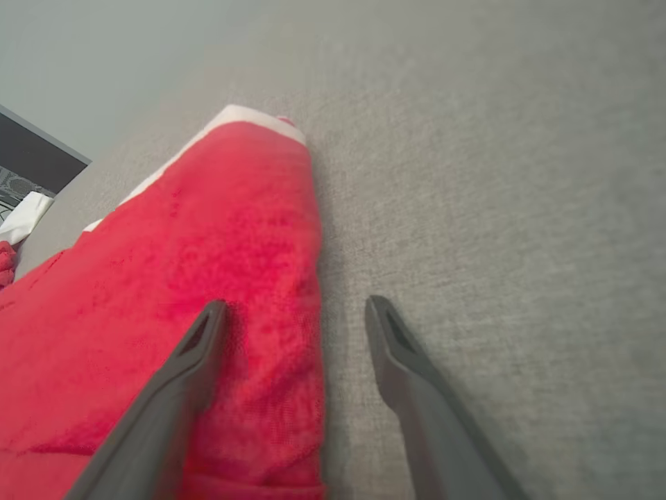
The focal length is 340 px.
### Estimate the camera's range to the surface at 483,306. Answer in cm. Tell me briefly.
The surface at 483,306 sits 7.9 cm from the camera.

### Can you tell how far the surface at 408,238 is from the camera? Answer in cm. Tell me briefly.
Along the camera's viewing axis, the surface at 408,238 is 9.6 cm out.

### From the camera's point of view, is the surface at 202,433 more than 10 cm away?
No

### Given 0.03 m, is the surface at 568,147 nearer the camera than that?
No

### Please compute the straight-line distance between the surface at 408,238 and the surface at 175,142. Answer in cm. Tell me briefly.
The distance of the surface at 408,238 from the surface at 175,142 is about 19.4 cm.

